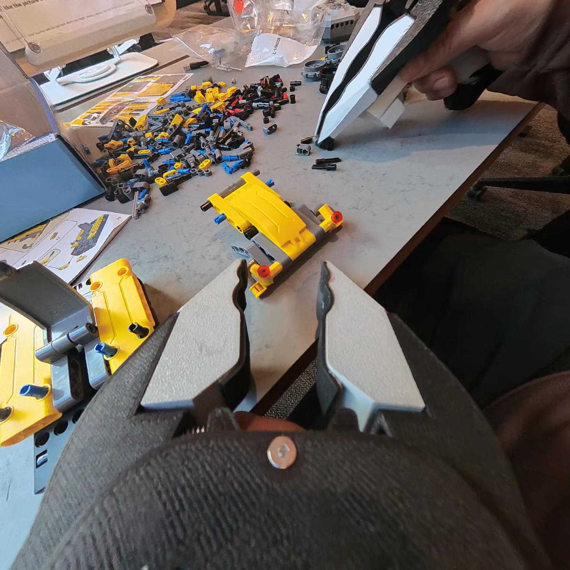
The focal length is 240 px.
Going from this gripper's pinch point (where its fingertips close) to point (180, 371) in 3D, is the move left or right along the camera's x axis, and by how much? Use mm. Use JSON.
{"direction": "left", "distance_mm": 31}

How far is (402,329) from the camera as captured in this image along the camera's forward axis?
3.35 inches

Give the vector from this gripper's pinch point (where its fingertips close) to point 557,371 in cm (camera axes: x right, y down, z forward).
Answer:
(21.8, 8.4, 3.9)

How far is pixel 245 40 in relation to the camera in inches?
16.45

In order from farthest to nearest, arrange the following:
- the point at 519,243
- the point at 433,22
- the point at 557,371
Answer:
the point at 519,243, the point at 557,371, the point at 433,22

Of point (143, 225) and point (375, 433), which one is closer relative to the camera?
point (375, 433)

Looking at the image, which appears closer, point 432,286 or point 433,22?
point 433,22

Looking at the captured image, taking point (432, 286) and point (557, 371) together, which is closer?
point (557, 371)

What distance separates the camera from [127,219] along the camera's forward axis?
22.2 cm

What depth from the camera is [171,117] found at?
1.023ft

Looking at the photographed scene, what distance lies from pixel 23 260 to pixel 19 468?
170 mm

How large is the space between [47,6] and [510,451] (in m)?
0.727

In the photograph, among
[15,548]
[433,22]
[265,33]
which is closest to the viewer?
[15,548]

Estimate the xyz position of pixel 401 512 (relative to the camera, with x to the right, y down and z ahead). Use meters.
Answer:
(0.020, 0.040, 0.042)

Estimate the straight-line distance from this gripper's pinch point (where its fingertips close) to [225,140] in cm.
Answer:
20.3

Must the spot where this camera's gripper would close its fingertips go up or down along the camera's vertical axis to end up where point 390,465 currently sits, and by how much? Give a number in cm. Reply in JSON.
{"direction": "down", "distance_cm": 5.1}

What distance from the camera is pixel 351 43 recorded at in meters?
0.214

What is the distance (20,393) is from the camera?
0.336 feet

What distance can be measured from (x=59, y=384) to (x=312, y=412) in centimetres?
12.7

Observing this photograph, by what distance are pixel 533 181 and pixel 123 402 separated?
1329mm

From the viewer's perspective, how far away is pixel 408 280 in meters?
0.282

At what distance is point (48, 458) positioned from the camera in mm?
102

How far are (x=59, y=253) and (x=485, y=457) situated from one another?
29.2 cm

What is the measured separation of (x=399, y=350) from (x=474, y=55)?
10.68 inches

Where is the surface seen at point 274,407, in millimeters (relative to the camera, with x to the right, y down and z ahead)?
(-6, 73, 143)

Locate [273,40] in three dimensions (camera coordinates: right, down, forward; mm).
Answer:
(-18, -386, 378)

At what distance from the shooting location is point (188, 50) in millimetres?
386
